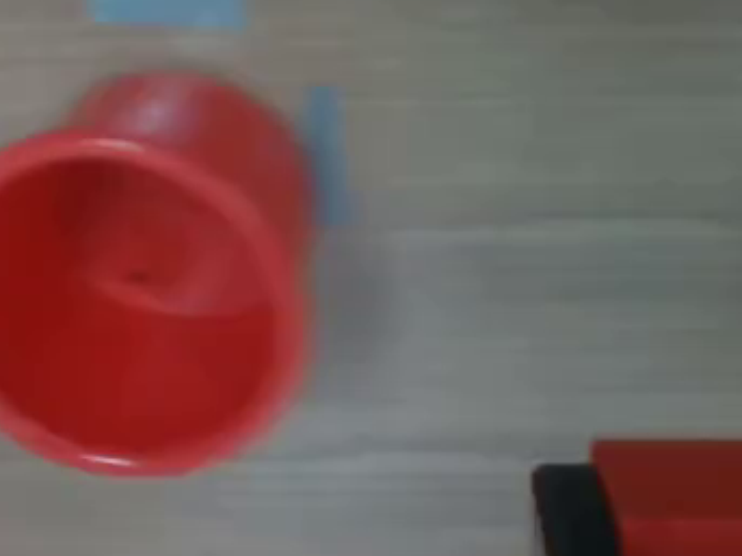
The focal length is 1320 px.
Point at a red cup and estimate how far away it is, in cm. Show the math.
Pixel: (117, 260)
Endpoints: (117, 78), (117, 472)
Size in the image = 472 - 78 = 394 px
Actual size ~ 10.7 cm
Distance = focal length * actual size / size in the image = 1320 * 10.7 / 394 = 35.8 cm
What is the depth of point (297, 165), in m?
0.371
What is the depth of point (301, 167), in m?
0.375
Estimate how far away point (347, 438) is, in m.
0.418
